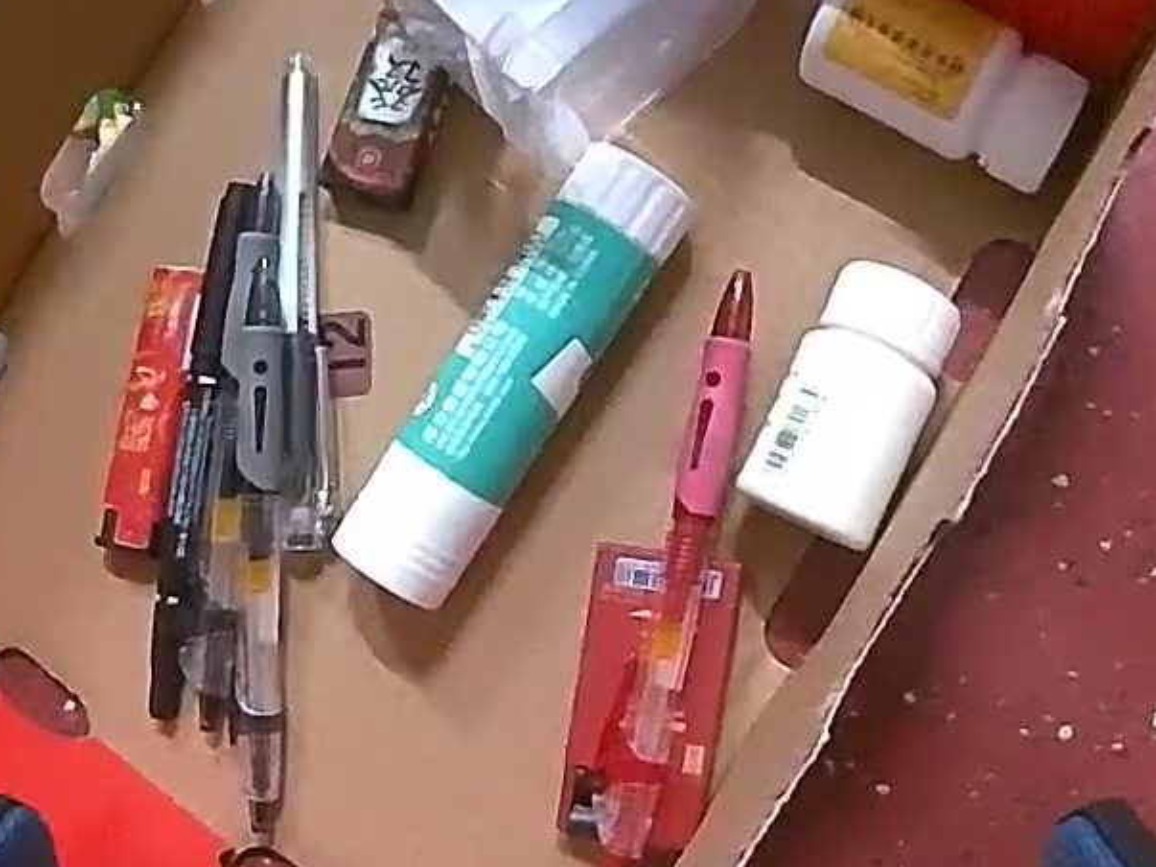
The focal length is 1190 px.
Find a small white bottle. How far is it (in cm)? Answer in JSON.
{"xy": [846, 398], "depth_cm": 24.1}
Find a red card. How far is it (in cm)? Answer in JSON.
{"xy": [712, 668], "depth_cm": 26.2}
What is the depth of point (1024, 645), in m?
0.26
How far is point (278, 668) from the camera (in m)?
0.29
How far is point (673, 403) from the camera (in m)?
0.28
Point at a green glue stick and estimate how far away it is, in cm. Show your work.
Location: (518, 378)
Endpoints: (376, 584), (652, 169)
Apparent size = √((652 - 376)² + (584 - 169)²) = 498 px
Actual size ≈ 11.0 cm
Distance from the camera = focal length × actual size / apparent size = 1190 × 11.0 / 498 = 26.3 cm
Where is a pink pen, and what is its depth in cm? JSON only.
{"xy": [702, 417], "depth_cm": 26.0}
